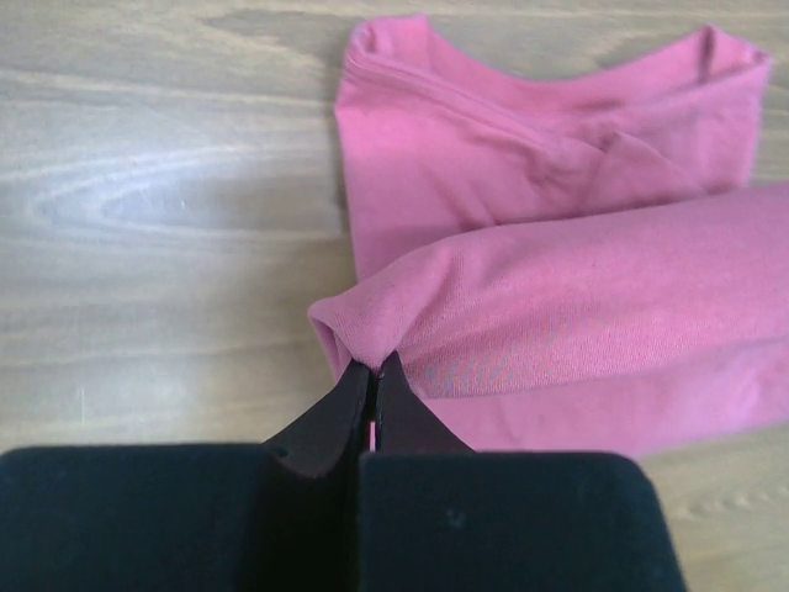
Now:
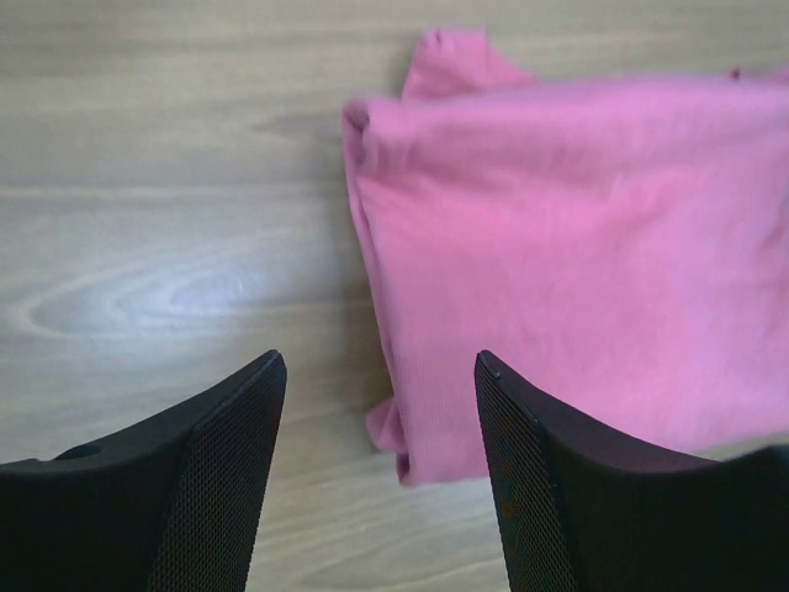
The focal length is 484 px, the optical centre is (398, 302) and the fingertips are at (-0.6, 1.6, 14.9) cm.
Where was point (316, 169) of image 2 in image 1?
[279, 81]
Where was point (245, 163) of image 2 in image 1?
[195, 62]
